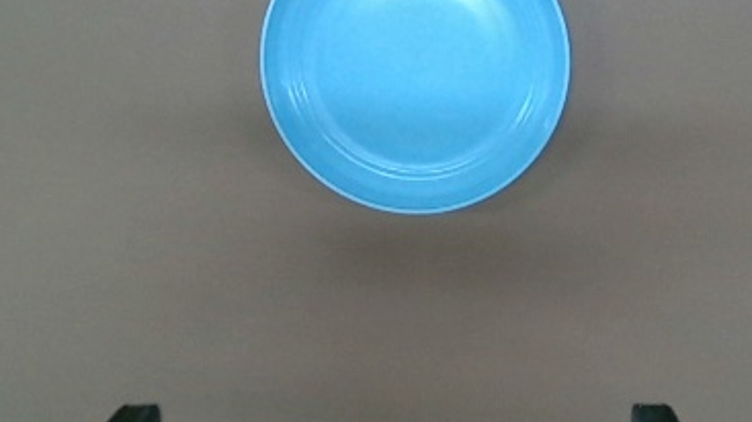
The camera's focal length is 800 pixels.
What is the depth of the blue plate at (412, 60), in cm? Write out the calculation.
Physical size: about 19.7 cm
Opposite edges: (261, 61), (570, 61)
Size in pixels = 570 - 261 = 309 px
Depth = focal length * physical size / size in pixels = 800 * 19.7 / 309 = 51.0 cm
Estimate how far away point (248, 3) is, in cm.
52.5
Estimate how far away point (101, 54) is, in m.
0.534
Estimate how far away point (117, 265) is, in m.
0.564
